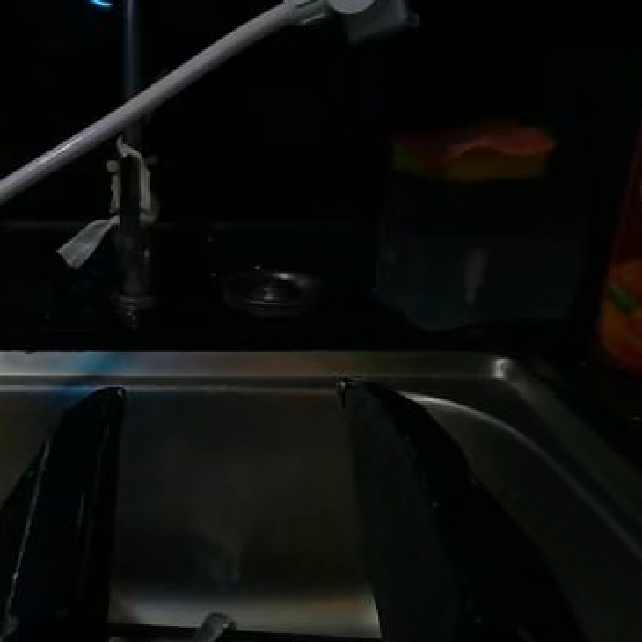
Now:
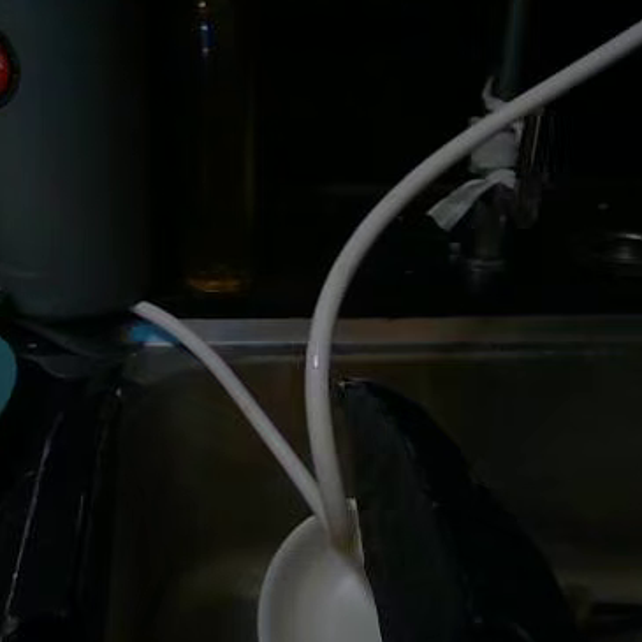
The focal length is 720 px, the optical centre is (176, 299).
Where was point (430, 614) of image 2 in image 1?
on the gripper
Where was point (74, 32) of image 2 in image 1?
out of view
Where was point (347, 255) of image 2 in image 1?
out of view
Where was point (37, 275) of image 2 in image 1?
out of view
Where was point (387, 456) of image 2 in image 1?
on the gripper
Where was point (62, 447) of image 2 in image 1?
on the gripper
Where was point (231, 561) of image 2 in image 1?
out of view
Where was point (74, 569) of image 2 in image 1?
on the gripper
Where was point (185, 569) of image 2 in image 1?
out of view
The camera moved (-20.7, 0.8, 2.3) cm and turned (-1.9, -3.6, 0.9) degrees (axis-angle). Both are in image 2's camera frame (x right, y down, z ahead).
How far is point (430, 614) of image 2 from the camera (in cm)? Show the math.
Match in image 1: it moves with the camera, so can't triangulate
Depth by eye ≈ 7.3 cm
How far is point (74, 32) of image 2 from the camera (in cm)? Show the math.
Match in image 1: out of view, so can't triangulate
Depth by eye ≈ 38.2 cm
